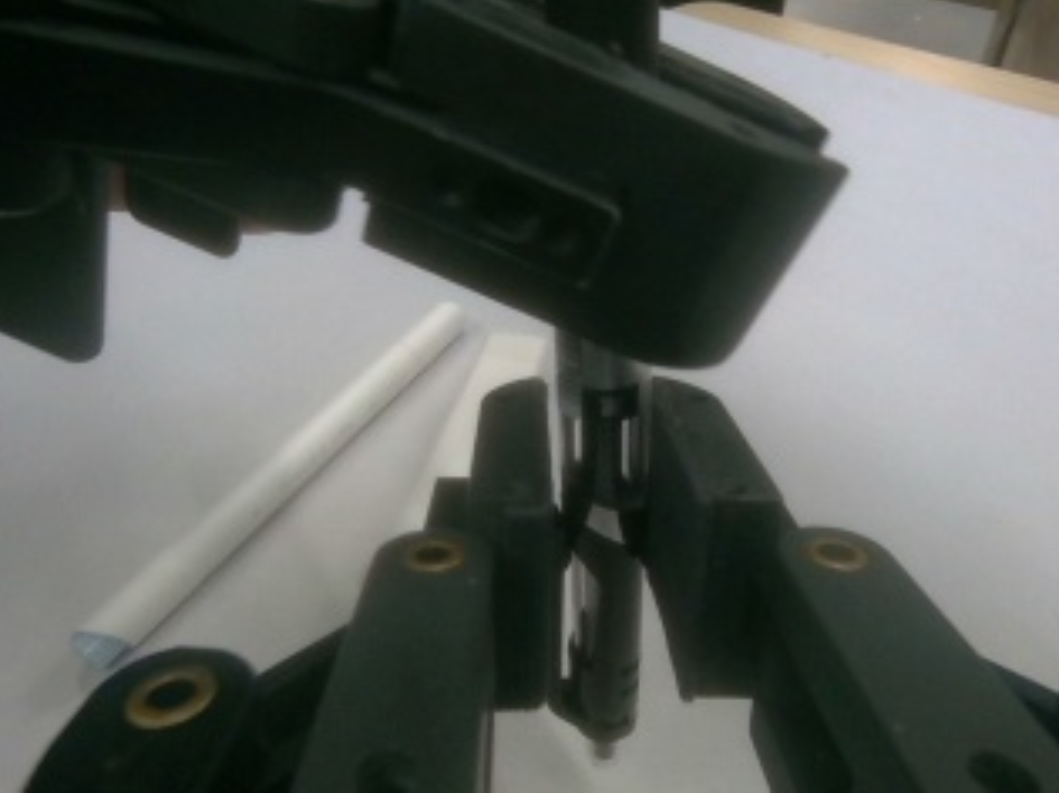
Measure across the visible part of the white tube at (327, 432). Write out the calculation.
Actual size ≈ 14.2 cm
Endpoints: (86, 657), (458, 311)
Size in pixels = sqrt((458 - 86)^2 + (657 - 311)^2) = 508 px
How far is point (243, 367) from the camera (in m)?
0.253
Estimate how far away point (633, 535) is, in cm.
9.0
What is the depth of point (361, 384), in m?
0.223
